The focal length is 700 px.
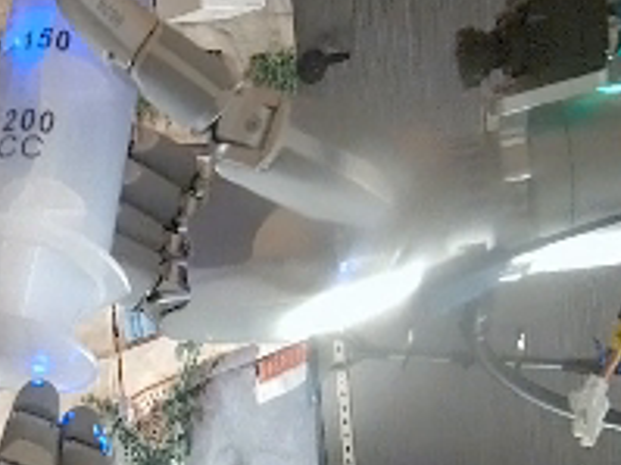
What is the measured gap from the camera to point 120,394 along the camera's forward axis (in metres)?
0.79

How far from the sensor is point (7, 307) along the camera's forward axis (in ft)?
0.53

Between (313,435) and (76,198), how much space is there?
3.637 feet

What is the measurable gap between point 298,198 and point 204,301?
2.27 inches

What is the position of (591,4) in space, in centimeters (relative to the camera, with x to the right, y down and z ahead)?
(7.6, -6.0, 26.3)

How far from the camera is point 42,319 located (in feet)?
0.55

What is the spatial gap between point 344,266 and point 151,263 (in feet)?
0.23

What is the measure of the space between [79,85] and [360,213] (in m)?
0.09

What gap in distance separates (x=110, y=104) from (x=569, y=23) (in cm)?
14.2

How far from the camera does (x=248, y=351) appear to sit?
3.557 feet

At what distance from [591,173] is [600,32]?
0.128 ft

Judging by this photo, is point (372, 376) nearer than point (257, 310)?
No

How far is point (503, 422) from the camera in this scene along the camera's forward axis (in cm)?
225.6

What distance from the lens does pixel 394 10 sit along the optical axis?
6.131 ft

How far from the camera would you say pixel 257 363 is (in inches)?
42.68

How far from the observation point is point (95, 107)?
207 mm

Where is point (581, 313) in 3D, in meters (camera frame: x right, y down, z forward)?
(0.646, 0.214, 2.108)

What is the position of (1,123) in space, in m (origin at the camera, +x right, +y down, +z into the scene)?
(-0.089, -0.031, 0.197)

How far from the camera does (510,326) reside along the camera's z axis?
223.0 cm
